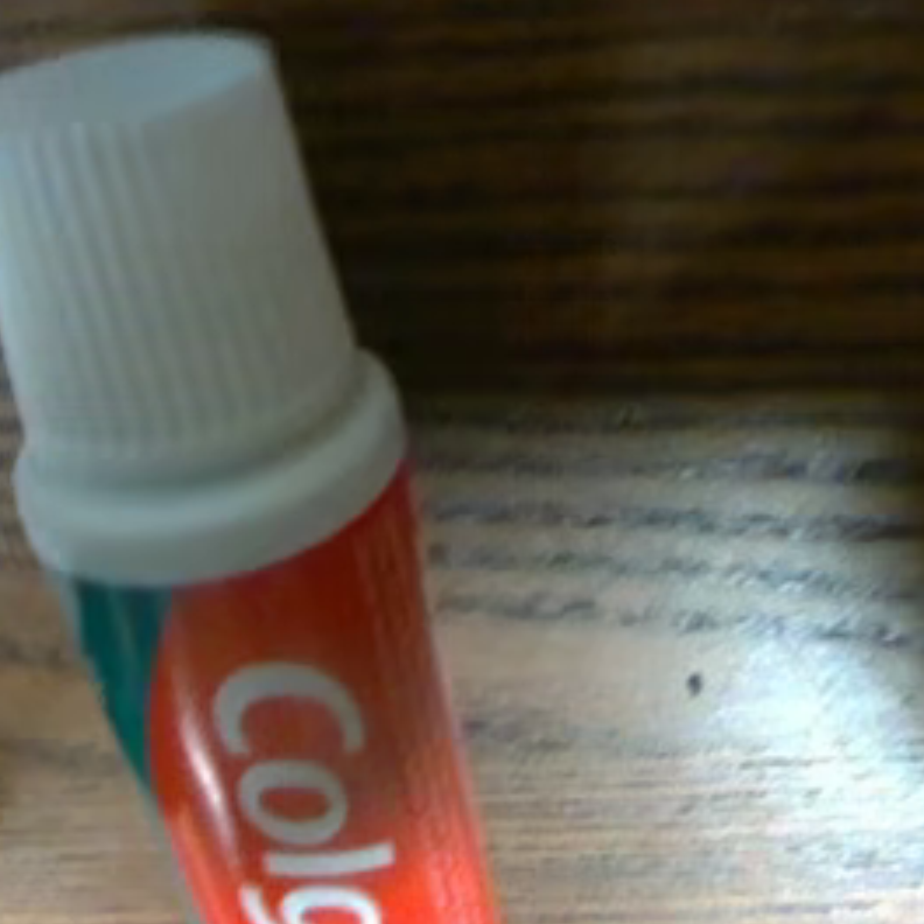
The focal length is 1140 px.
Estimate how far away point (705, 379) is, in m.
0.076
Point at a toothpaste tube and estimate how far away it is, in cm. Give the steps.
Pixel: (215, 505)
Edges: (66, 595), (415, 523)
Size in pixels = sqrt((415 - 66)**2 + (595 - 523)**2) = 356 px
True size ~ 1.9 cm
Distance = focal length * true size / size in pixels = 1140 * 1.9 / 356 = 6.1 cm
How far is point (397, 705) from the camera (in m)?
0.067
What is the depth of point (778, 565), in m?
0.084
